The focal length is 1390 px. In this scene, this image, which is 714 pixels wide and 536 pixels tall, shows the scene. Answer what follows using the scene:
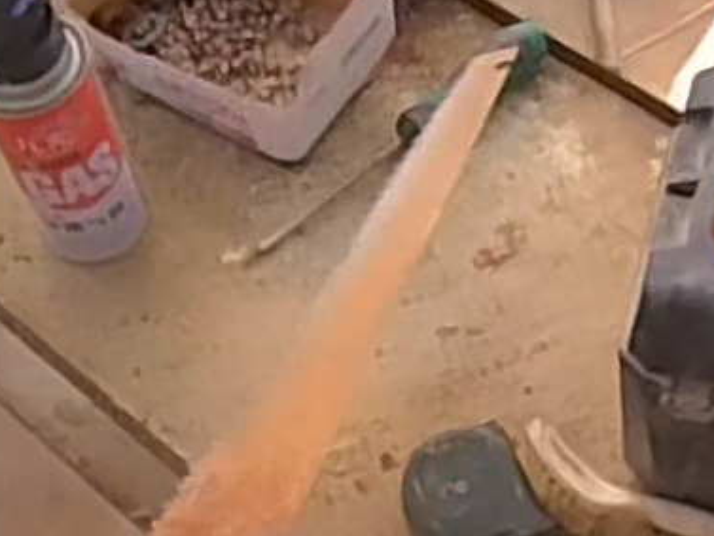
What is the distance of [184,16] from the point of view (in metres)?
0.901

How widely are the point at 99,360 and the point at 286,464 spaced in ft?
0.816

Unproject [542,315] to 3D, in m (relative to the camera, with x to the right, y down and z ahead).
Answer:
(0.106, 0.027, 0.796)

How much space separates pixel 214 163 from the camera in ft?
2.828

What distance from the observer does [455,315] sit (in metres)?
0.799

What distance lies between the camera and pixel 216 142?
86.7 cm

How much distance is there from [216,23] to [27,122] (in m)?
0.218

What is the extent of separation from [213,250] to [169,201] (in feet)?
0.160

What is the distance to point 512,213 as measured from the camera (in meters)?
0.828

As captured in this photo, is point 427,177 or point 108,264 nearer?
point 427,177

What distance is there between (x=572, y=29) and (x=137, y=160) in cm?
108.1

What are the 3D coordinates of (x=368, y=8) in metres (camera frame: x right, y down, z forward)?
(0.007, -0.156, 0.826)

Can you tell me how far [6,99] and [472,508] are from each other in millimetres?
316

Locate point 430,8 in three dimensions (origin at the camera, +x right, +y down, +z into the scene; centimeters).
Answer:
(4.9, -17.1, 91.0)

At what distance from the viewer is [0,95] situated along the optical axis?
2.312ft

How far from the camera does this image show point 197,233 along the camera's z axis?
83.6 centimetres

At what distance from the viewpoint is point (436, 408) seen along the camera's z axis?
774 millimetres

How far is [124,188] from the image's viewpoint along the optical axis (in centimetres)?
80.3

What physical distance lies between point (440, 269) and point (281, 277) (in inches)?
3.68
